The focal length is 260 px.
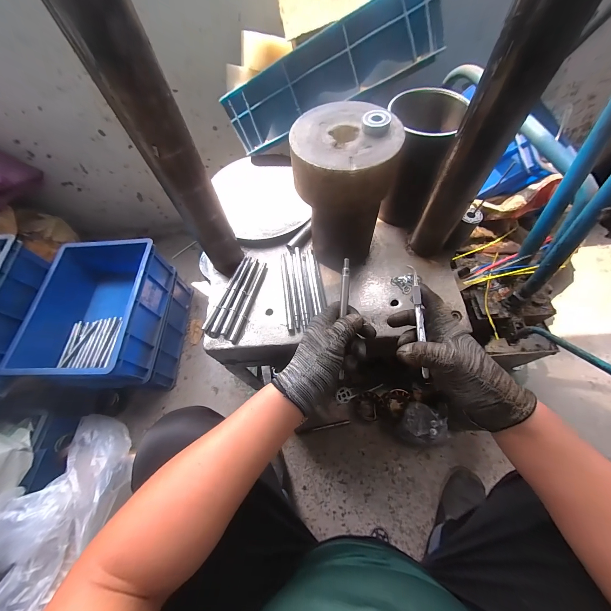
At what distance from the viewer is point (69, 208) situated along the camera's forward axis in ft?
3.399

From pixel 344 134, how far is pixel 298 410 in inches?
14.51

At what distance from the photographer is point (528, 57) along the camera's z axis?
0.820ft

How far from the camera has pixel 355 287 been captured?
0.482 meters

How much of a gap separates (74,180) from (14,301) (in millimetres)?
532

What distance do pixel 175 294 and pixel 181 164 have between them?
67.2 cm

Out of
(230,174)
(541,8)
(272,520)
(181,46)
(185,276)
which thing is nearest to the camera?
(541,8)

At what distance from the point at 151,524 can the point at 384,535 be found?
0.650m

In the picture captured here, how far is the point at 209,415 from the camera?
39.1cm

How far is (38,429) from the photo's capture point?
2.297 ft

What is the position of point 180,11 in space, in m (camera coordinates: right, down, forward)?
(-0.300, -0.703, 0.622)

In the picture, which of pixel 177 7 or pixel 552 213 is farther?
pixel 177 7

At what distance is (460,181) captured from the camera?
0.374 meters

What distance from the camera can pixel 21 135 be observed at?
799 millimetres

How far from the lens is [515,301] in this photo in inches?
20.73

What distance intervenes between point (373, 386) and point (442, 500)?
1.048ft

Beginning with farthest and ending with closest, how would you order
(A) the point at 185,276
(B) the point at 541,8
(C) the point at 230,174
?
(A) the point at 185,276, (C) the point at 230,174, (B) the point at 541,8

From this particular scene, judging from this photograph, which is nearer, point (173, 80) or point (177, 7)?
point (177, 7)

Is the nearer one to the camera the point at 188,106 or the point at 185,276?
the point at 188,106

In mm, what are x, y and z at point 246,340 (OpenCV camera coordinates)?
(-103, 61, 453)

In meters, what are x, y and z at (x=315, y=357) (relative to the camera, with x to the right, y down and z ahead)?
(0.011, 0.062, 0.306)

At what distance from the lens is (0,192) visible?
2.497 feet

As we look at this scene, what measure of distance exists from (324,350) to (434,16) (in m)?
0.598
